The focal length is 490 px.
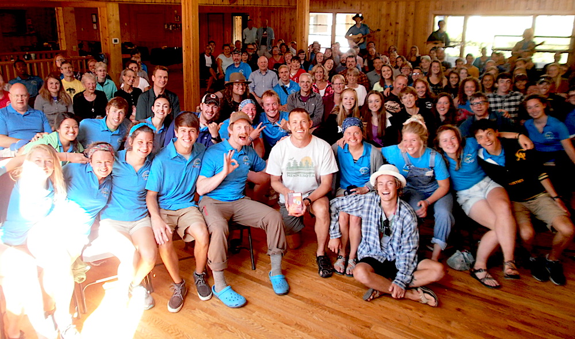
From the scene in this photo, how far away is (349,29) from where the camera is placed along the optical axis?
12117mm

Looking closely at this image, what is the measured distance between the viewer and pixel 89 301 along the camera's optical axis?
10.8 feet

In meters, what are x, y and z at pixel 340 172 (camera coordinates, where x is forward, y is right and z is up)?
(4.00, 0.44, -0.02)

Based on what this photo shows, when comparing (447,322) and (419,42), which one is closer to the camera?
(447,322)

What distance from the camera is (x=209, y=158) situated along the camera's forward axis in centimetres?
357

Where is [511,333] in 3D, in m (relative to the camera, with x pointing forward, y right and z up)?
(3.03, 1.40, -1.02)

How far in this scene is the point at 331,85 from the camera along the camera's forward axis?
584cm

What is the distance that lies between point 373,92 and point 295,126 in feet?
3.82

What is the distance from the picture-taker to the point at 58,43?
11.4 m

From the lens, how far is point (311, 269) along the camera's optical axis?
3777 millimetres

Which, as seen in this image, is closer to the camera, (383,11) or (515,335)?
(515,335)

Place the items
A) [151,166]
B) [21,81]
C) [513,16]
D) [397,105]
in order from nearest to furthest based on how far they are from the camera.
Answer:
[151,166] → [397,105] → [21,81] → [513,16]

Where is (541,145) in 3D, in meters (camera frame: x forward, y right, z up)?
(4.54, 2.37, 0.22)

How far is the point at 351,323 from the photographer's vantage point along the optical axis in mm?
3098

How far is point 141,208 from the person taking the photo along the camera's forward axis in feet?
11.0

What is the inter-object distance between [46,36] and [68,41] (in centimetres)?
519

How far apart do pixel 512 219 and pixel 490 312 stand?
74cm

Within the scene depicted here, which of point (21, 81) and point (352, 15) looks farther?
point (352, 15)

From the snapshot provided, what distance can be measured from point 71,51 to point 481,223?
996 cm

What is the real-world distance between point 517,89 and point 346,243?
12.7 feet

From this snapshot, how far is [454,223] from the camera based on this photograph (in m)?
3.70

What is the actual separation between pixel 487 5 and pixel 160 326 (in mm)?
11137

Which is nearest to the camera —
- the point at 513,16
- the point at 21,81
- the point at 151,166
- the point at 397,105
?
the point at 151,166
